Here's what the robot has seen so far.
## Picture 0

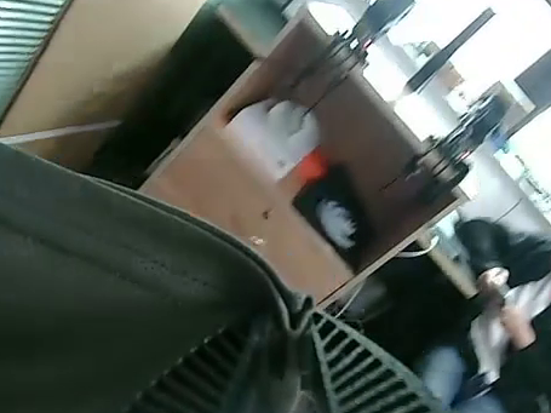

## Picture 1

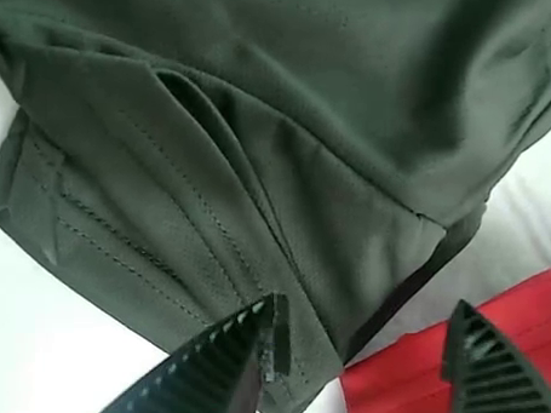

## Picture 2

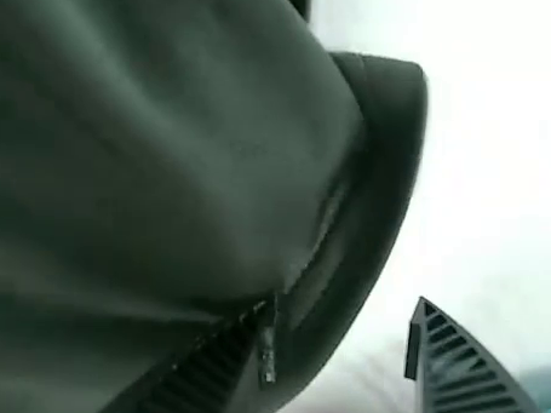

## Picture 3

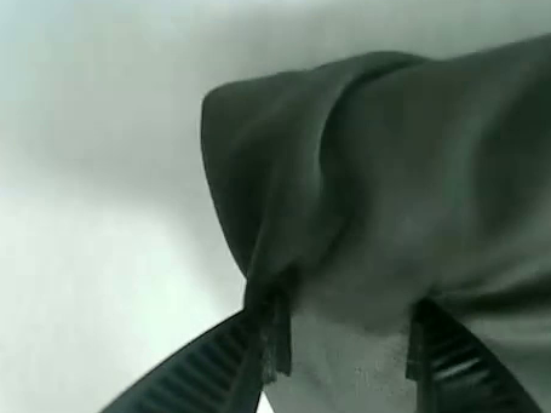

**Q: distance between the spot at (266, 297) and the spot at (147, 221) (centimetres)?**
I'd say 4 cm.

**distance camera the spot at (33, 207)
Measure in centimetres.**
Roughly 15 cm from the viewpoint.

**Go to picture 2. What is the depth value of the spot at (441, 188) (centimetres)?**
Approximately 15 cm.

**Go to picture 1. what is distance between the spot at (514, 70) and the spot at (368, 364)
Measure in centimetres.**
That's roughly 10 cm.

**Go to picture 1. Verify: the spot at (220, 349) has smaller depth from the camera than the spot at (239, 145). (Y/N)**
Y

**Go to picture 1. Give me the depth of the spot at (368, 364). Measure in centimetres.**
Approximately 16 cm.

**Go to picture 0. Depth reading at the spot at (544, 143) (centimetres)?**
That's 255 cm.

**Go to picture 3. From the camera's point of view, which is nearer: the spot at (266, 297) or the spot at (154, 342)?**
It looks like the spot at (266, 297) is nearer.

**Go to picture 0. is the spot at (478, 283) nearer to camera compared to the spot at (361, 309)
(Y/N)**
Y

